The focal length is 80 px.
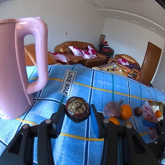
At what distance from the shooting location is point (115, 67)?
1.667 m

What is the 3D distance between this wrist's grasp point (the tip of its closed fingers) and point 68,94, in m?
0.101

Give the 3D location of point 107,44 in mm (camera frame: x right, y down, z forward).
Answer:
(1292, -1927, 3519)

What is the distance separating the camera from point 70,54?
6.456ft

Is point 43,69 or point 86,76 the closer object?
point 43,69

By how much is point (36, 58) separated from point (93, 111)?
137mm

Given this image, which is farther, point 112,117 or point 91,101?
point 91,101

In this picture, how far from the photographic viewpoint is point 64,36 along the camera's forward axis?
2168 mm

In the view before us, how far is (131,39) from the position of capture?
294.9cm

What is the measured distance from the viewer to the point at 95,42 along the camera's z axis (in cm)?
356.5

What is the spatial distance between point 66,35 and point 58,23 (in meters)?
0.548

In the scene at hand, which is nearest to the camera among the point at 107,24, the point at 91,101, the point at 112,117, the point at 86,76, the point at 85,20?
the point at 112,117

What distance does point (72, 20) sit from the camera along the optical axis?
6.776 feet

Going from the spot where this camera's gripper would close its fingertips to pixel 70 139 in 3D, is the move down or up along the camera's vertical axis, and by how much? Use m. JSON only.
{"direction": "down", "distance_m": 0.069}

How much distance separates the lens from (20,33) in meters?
0.082

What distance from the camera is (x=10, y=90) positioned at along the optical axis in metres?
0.104

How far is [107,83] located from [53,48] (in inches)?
92.14

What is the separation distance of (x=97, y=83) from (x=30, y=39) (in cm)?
207.6

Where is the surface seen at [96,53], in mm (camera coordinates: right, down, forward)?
(646, -1302, 3253)

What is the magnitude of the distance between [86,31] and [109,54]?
1.574 metres

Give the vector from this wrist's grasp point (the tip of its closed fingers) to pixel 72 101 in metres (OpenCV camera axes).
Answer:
(-0.006, -0.014, -0.020)

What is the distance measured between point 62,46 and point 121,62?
241.1cm

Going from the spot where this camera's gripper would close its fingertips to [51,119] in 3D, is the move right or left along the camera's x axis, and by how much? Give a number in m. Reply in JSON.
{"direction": "left", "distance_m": 0.026}

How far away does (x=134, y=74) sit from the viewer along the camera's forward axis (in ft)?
8.534

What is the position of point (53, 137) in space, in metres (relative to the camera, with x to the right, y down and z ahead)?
(-0.028, 0.056, 0.061)

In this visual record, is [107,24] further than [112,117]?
Yes

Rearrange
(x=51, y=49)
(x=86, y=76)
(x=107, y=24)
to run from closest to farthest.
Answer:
(x=86, y=76) < (x=51, y=49) < (x=107, y=24)
